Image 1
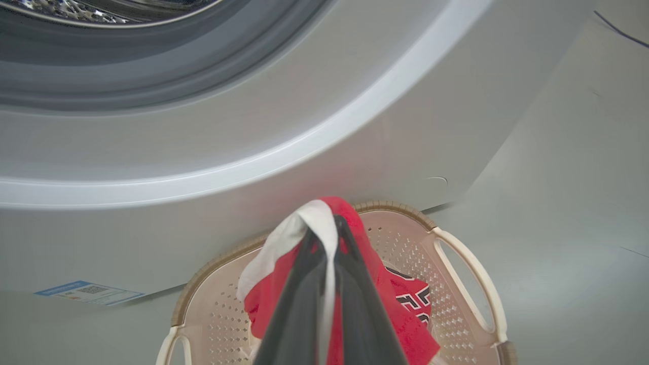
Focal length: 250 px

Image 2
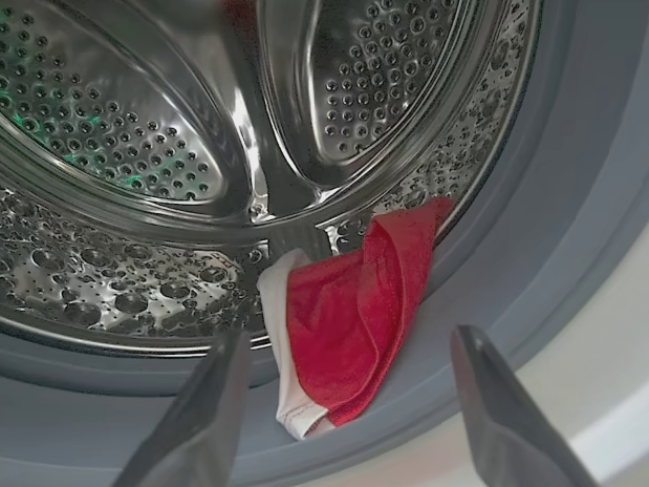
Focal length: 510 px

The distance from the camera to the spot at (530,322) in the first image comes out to 35.5 centimeters.
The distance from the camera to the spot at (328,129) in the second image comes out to 49.2 centimeters.
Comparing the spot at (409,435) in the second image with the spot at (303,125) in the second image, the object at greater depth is the spot at (303,125) in the second image.
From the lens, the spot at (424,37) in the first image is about 13.5 centimeters away.
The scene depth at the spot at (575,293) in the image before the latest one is 38.6 centimeters.
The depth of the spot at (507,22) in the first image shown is 12.7 centimeters.
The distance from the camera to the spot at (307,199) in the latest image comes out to 50.8 centimeters.
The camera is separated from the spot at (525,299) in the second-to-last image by 37.2 centimeters.
